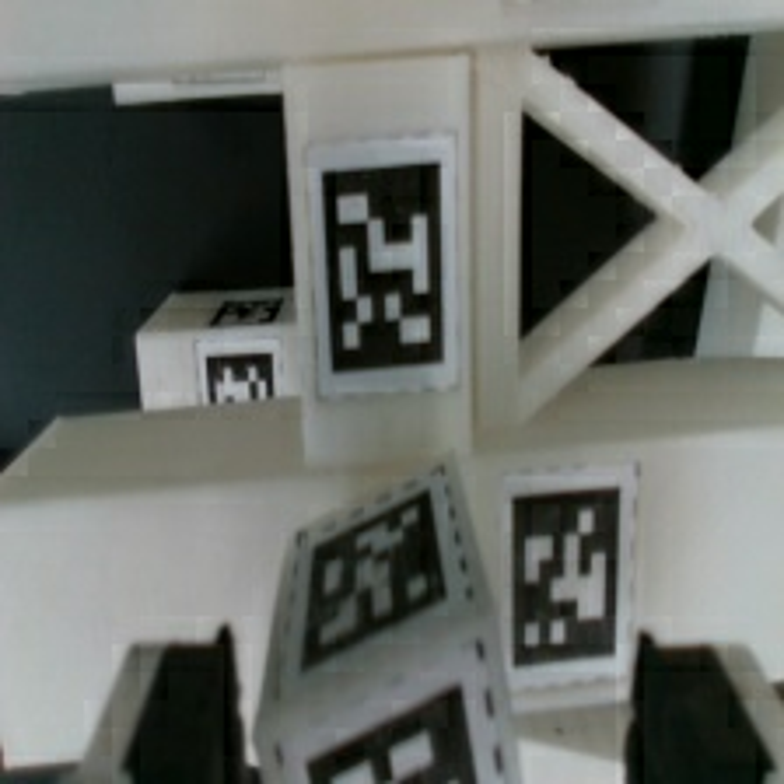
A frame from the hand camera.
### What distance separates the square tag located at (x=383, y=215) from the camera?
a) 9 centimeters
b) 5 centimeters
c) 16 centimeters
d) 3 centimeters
a

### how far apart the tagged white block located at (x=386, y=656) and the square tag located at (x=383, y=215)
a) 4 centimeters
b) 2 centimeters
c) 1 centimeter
a

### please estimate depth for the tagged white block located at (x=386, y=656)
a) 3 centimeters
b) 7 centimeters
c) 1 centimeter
b

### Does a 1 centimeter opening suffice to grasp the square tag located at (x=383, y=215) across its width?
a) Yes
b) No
b

